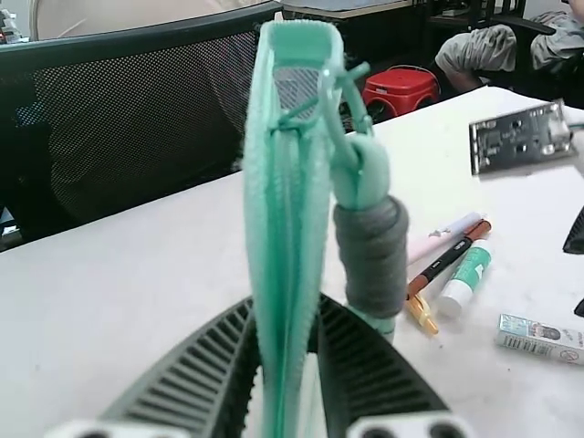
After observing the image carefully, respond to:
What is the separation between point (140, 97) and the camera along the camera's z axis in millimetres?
585

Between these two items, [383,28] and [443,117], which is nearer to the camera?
[443,117]

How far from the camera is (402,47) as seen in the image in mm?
2202

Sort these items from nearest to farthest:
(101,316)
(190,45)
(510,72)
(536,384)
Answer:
(536,384) → (101,316) → (190,45) → (510,72)

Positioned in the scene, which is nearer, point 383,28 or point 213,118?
point 213,118

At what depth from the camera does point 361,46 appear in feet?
7.047

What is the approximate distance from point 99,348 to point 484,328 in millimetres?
287

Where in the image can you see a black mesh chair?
[119,119]

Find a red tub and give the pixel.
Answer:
(401, 87)

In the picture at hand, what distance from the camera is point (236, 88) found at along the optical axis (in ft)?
2.235

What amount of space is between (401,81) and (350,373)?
195.9 centimetres

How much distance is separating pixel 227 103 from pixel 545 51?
1330mm

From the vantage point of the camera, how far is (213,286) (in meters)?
0.362

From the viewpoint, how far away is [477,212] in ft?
1.355

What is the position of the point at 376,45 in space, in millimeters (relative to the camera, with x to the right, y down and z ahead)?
(437, -915, 2162)

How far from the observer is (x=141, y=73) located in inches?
21.91

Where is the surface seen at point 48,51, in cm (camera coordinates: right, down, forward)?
(-26.8, -18.5, 45.4)

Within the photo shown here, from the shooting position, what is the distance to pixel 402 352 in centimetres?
28.4

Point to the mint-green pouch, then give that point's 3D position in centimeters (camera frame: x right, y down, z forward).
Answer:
(284, 182), at (-0.2, -1.0, 10.8)

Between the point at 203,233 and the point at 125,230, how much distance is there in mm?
91
